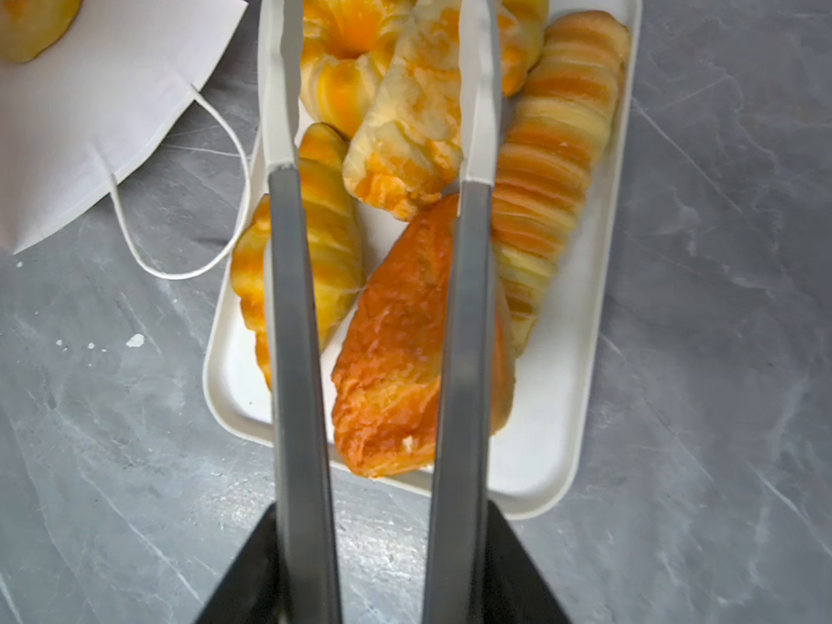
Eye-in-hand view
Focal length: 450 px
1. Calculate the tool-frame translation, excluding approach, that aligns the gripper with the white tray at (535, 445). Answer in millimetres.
Go 87 millimetres to the right and 105 millimetres down.
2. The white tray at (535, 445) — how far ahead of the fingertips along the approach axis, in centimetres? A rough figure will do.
12 centimetres along the approach axis.
